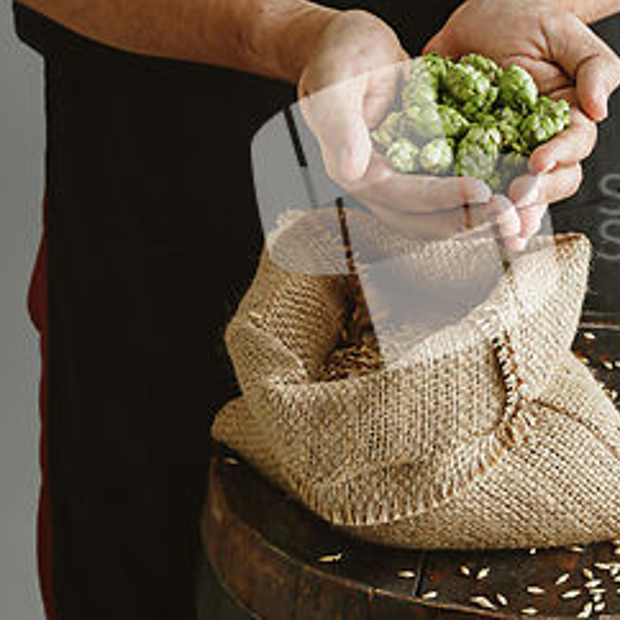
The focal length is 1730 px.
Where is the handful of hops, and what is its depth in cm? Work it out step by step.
Position in the image: (470, 121)
Endpoints: (372, 134), (567, 116)
Size in the image = √((567 − 372)² + (134 − 116)²) = 196 px
Real size ≈ 11.5 cm
Depth = focal length × real size ÷ size in the image = 1730 × 11.5 ÷ 196 = 101.5 cm
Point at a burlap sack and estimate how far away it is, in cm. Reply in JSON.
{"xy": [434, 390], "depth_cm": 91.2}
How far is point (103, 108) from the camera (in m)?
1.294
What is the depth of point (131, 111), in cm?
128.3
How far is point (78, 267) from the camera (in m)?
1.313
